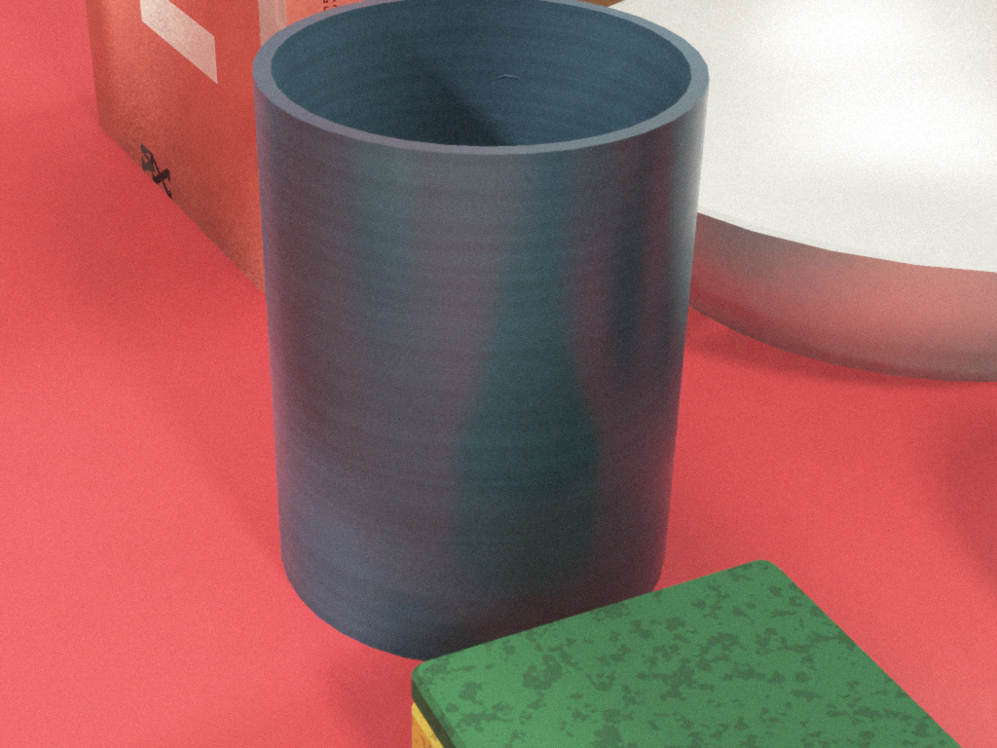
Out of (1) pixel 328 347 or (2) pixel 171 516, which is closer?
(1) pixel 328 347

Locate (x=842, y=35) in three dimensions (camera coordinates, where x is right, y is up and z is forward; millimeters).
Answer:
(102, 100, 481)

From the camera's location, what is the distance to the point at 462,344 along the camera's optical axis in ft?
0.855

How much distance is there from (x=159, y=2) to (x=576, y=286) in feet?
0.694

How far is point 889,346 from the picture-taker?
0.338 metres

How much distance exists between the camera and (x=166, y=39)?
0.428m

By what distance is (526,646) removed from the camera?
0.850ft

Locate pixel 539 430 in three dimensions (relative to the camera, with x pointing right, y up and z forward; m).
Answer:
(0.007, -0.009, 0.271)

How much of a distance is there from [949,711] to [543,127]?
5.21 inches

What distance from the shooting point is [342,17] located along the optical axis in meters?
0.297

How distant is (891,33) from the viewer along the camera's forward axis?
48.1cm

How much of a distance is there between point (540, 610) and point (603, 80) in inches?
3.91

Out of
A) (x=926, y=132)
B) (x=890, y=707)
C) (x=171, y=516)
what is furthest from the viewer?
(x=926, y=132)

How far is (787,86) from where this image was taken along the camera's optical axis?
1.570 feet

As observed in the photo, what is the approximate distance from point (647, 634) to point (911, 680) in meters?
0.062

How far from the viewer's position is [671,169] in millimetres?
262

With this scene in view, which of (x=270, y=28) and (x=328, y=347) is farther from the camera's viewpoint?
(x=270, y=28)
